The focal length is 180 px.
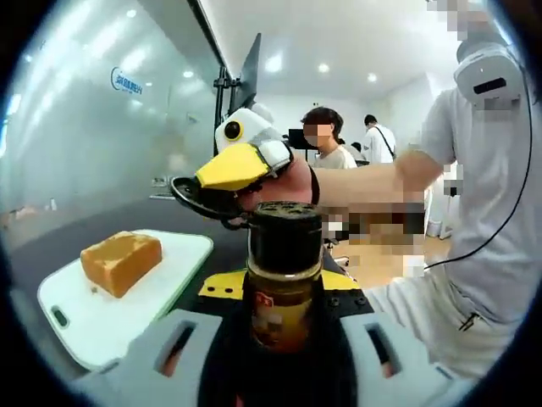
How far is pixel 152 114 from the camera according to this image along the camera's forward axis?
29.09 inches

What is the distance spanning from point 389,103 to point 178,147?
3.493 meters

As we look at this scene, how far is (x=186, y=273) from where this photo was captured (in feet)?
0.592

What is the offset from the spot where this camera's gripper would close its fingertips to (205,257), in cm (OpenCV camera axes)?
(-9.7, 3.6, 10.4)

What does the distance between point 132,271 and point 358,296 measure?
8.47 inches

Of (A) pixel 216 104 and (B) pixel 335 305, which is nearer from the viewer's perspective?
(B) pixel 335 305

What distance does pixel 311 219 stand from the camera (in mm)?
75

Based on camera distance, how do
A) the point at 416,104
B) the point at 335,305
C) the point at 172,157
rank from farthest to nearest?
the point at 416,104, the point at 172,157, the point at 335,305

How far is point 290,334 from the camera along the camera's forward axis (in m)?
0.078

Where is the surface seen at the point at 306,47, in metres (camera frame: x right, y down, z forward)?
(0.389, -1.851, 1.632)

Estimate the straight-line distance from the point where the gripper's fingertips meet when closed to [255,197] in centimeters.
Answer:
9.9

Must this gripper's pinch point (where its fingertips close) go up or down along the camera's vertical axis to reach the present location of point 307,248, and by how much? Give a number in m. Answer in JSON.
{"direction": "up", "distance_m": 0.027}

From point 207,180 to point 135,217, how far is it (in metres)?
0.474

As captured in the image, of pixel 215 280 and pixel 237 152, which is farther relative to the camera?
pixel 237 152

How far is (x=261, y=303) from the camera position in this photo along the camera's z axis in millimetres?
80

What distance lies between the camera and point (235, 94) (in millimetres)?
938

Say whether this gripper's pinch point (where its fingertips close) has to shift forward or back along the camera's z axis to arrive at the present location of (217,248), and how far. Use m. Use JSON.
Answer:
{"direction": "forward", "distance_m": 0.139}

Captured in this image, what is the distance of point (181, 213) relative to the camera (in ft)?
1.516

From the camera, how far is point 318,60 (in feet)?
6.291

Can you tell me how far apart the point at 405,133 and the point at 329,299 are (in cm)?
339.6

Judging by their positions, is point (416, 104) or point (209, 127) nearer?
point (209, 127)

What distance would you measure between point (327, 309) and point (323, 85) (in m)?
3.391

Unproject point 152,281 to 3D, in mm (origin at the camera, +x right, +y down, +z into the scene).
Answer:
(-142, 97, 151)

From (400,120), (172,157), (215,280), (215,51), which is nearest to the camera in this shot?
(215,280)

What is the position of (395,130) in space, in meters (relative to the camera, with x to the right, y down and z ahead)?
(2.185, -1.193, 2.558)

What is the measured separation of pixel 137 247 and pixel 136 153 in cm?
75.7

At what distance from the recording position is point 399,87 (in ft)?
7.028
